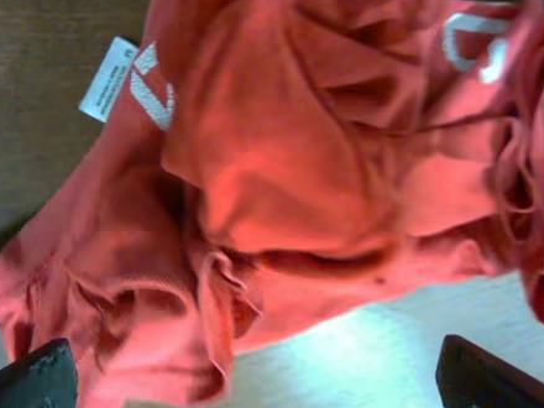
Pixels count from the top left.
Suppose the gripper extends 0.042 m forward. Do the fingertips end up beyond the point level with the small white label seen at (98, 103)? Write 1 for yes and 0 for no.
0

Given that the orange-red cloth seen at (402, 148) won't move, must the small white label go left or right to reach it?
Right.

